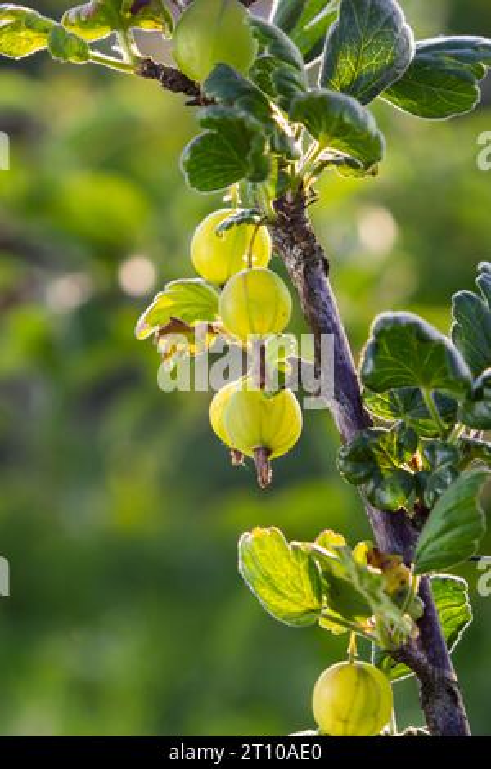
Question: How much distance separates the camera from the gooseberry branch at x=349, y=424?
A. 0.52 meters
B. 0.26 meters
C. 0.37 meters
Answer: C

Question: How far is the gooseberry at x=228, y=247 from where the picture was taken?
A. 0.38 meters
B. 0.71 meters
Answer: A

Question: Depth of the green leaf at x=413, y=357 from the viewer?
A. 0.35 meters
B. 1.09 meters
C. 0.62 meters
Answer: A

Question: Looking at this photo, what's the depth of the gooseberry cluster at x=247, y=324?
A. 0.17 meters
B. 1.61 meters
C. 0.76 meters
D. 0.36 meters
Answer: D

